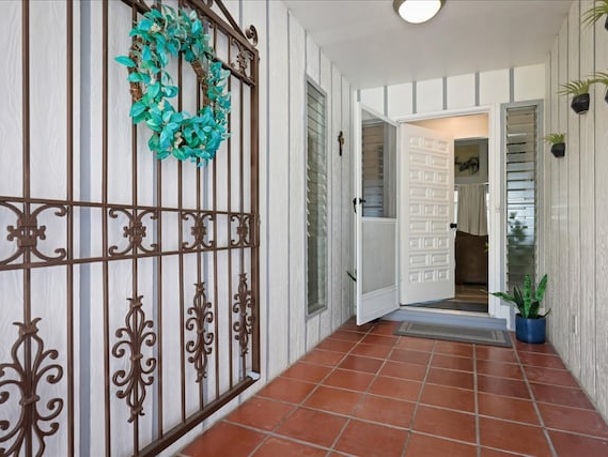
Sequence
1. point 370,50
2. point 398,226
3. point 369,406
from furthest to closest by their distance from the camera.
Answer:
point 398,226 → point 370,50 → point 369,406

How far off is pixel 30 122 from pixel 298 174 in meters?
1.83

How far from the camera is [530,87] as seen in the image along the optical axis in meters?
3.45

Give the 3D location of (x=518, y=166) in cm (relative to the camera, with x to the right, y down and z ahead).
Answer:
(206, -59, 352)

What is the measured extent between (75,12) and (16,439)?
4.23 feet

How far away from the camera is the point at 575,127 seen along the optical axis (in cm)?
237

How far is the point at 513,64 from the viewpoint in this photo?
3.42m

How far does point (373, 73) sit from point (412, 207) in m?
1.45

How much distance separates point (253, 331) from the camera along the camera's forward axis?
208 cm

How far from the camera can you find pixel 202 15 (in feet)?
5.57

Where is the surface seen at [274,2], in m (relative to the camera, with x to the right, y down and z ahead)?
(-0.19, -1.46, 2.38)

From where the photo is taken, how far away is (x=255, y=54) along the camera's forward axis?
2095 mm

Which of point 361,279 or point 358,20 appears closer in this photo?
point 358,20

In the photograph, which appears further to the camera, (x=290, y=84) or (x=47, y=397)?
(x=290, y=84)

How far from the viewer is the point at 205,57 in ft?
5.43

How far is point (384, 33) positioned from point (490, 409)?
268cm

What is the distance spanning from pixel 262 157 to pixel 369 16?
136 cm

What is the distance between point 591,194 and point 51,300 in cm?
259

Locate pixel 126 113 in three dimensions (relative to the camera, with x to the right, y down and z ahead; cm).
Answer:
(-66, -42, 137)

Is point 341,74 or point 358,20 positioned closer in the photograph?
point 358,20

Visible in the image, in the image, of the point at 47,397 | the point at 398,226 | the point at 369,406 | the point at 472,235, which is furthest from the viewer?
the point at 472,235

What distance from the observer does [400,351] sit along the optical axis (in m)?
2.92

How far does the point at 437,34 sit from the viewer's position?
2882 millimetres
